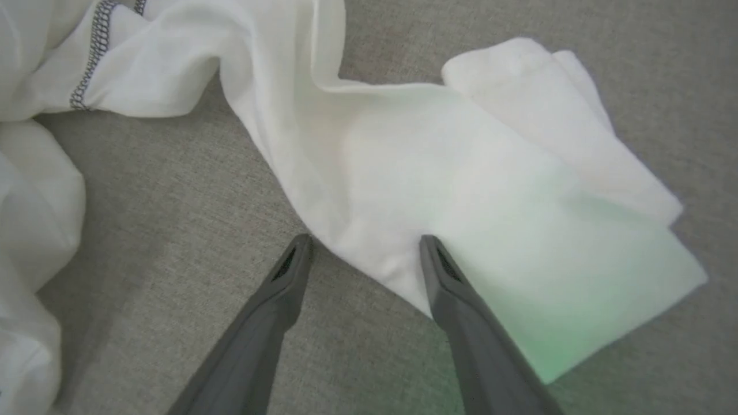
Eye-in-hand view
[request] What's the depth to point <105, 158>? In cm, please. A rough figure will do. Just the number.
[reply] 13
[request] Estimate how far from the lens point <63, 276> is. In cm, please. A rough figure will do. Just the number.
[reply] 12
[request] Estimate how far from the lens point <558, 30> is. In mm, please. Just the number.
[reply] 126
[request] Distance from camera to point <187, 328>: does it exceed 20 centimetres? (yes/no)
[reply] No
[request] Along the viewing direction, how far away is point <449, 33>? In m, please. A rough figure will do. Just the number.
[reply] 0.13
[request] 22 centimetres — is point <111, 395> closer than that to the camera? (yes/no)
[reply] Yes
